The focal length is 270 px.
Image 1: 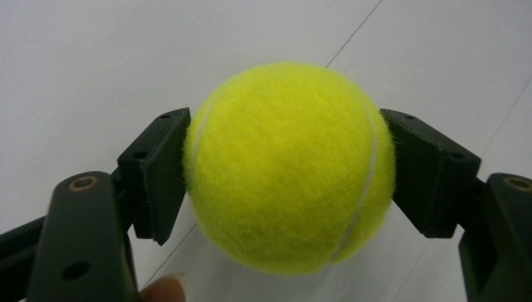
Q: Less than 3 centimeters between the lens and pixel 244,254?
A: No.
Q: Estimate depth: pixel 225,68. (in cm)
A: 13.7
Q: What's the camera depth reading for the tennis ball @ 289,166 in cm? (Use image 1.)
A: 5.9
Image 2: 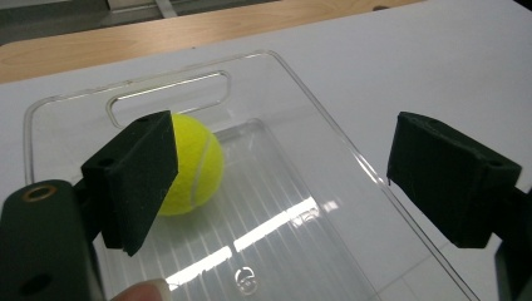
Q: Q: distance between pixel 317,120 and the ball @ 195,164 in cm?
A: 14.7
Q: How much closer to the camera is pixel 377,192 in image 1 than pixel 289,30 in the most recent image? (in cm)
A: 29.4
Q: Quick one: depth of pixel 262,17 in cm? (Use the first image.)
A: 14.5
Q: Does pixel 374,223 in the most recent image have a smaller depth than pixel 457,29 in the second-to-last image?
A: No.
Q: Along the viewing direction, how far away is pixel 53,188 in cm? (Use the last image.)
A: 6.6
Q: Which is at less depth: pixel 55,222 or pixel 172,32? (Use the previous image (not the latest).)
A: pixel 55,222
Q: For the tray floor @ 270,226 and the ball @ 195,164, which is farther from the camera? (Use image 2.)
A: tray floor
